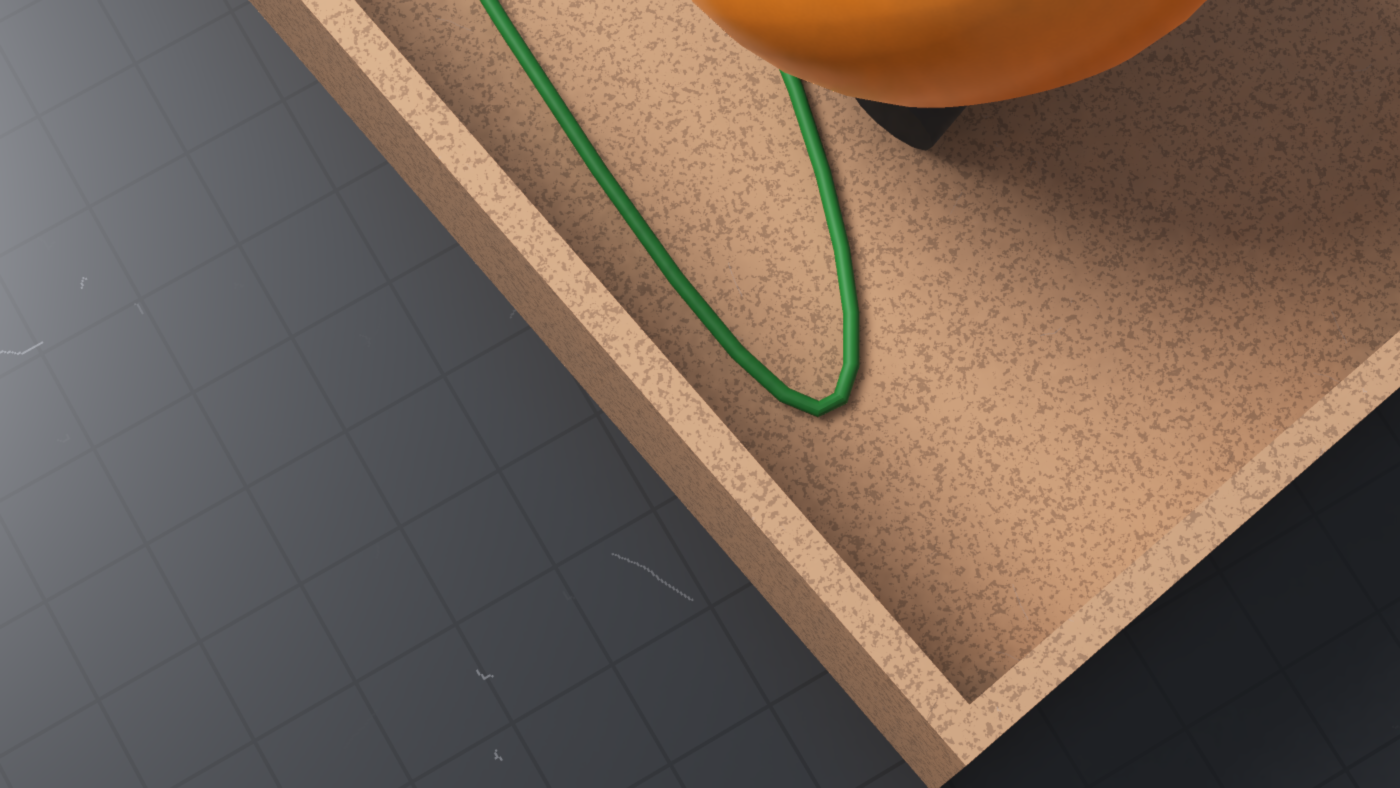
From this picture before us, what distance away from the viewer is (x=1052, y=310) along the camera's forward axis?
605mm

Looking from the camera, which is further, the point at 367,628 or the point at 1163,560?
the point at 367,628

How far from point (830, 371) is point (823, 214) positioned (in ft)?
0.124

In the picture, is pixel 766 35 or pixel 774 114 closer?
pixel 766 35

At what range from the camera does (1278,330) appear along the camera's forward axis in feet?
1.982

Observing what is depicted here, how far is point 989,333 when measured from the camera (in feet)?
1.981

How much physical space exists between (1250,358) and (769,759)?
14.4 centimetres

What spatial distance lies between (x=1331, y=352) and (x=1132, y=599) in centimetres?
11.6

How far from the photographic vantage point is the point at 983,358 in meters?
0.603

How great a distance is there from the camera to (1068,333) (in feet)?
1.981

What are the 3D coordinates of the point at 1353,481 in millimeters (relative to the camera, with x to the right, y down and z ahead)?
(150, 20, 599)

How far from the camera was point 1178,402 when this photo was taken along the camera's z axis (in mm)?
600

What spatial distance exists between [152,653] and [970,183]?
0.217m

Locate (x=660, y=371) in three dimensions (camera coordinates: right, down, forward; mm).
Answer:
(-8, -5, 528)

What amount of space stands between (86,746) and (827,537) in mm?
173

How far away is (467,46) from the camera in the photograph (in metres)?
0.619

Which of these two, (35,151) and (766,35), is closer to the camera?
(766,35)

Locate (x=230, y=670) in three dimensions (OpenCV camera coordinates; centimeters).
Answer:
(-10.6, 6.2, 59.0)

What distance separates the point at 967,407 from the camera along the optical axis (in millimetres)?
600

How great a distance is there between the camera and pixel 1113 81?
61.7cm

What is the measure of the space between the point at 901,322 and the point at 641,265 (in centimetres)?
6.2
